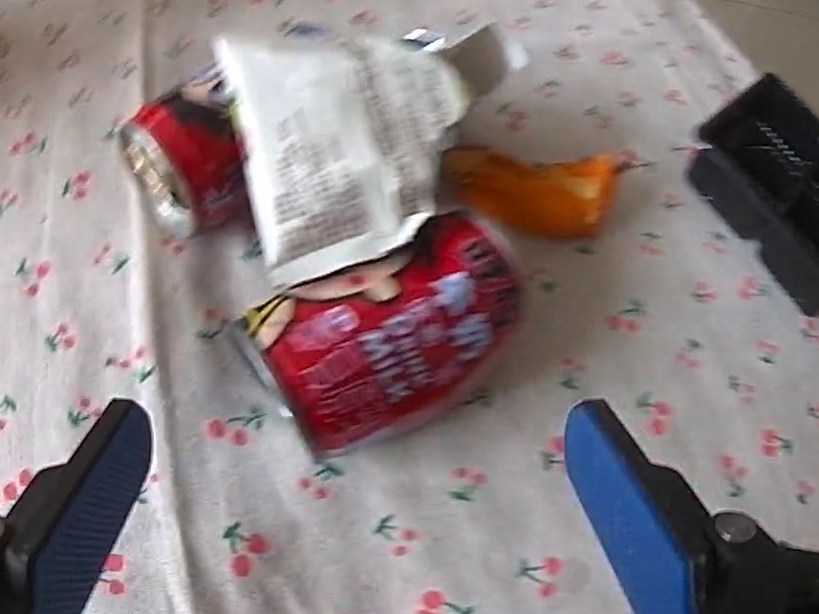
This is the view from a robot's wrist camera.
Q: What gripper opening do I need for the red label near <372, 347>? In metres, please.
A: About 0.049 metres across.
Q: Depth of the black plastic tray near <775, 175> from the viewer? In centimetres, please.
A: I'd say 25.0 centimetres.
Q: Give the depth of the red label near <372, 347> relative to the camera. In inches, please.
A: Looks like 6.2 inches.
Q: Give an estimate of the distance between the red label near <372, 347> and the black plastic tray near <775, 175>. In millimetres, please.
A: It comes to 244 millimetres.
